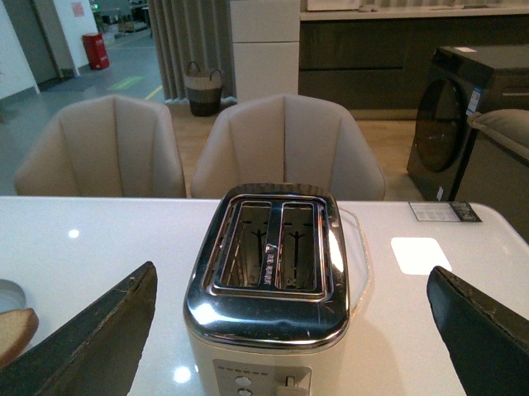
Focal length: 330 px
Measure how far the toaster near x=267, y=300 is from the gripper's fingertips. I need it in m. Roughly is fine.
approx 0.19 meters
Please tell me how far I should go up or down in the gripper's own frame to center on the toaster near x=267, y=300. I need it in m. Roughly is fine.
0.15 meters down
